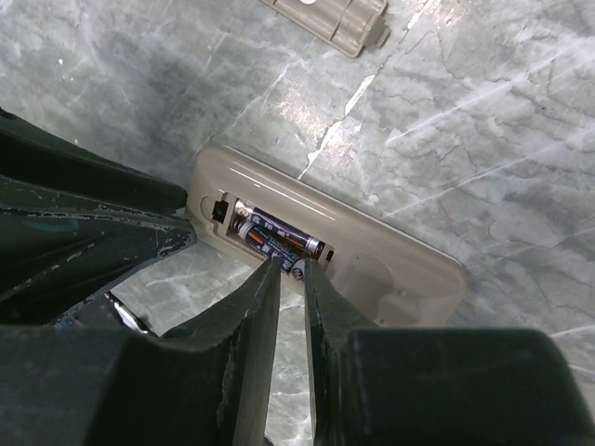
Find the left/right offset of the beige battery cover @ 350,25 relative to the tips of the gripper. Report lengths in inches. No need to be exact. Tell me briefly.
About 1 inch to the right, I think.

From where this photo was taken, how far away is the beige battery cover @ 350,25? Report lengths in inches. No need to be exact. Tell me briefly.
6 inches or so.

